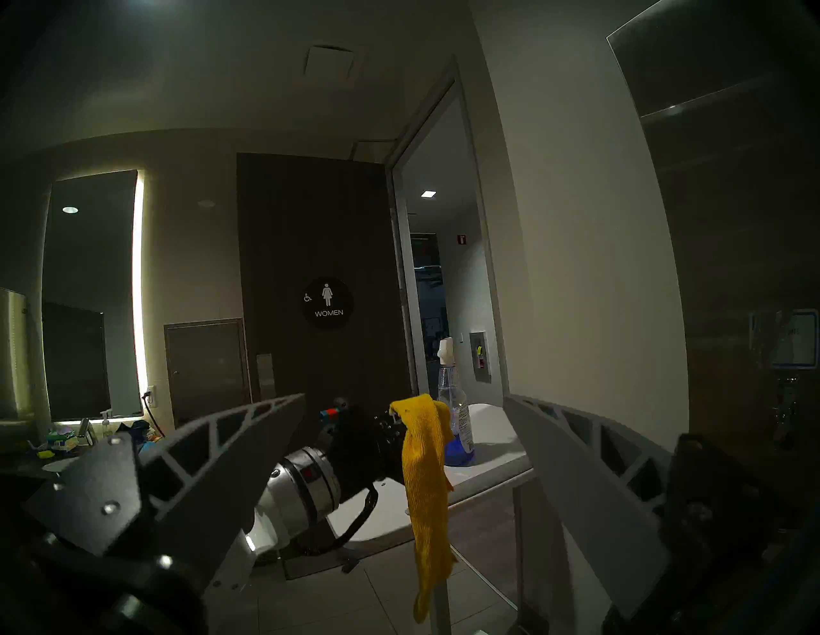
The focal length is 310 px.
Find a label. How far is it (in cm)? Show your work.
Position in the image: (465, 430)
Opposite edges: (461, 406), (467, 453)
Apparent size = sqrt((467 - 461)**2 + (453 - 406)**2) = 47 px
Actual size ~ 10.4 cm
Depth = focal length * actual size / apparent size = 310 * 10.4 / 47 = 68.6 cm
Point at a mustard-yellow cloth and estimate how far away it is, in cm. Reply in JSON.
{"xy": [425, 417], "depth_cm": 37.1}
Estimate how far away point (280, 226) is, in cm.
167.6
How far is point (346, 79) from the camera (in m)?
1.57
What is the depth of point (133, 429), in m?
1.33
